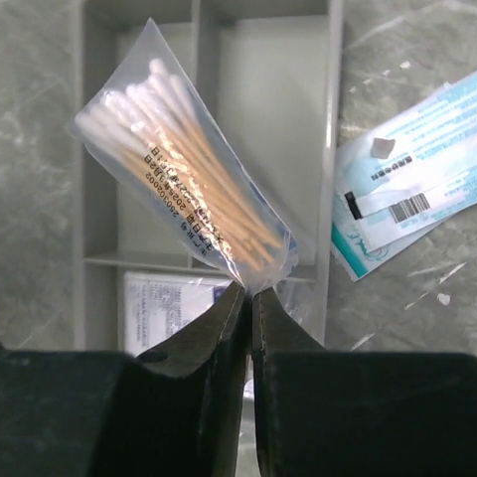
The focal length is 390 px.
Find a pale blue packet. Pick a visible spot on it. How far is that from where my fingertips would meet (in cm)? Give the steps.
Where the fingertips would meet: at (251, 285), depth ≈ 14.9 cm
Pale blue packet: at (469, 144), depth ≈ 19.7 cm
Forward = object depth - fingertip depth = 19.7 - 14.9 = 4.8 cm
Right of the fingertips ≈ 10.9 cm
Down from the fingertips ≈ -6.5 cm
Distance = √(forward² + right² + down²) = √(4.8² + 10.9² + (-6.5)²) = 13.6 cm
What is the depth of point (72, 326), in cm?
26.7
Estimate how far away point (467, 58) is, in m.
0.200
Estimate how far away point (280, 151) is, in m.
0.225
